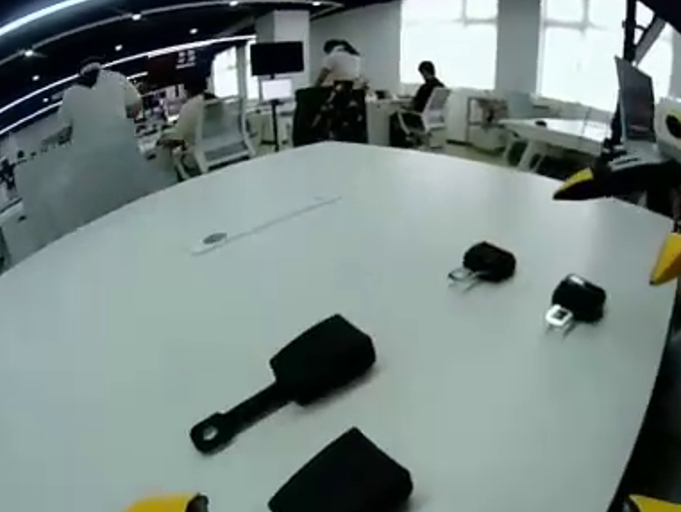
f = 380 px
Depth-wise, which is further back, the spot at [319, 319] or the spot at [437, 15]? The spot at [437, 15].
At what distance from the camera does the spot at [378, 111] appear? 4.54 meters.
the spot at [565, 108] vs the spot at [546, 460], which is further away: The spot at [565, 108].
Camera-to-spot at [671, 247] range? 0.20 meters.
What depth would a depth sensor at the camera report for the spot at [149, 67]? 5.86 meters.
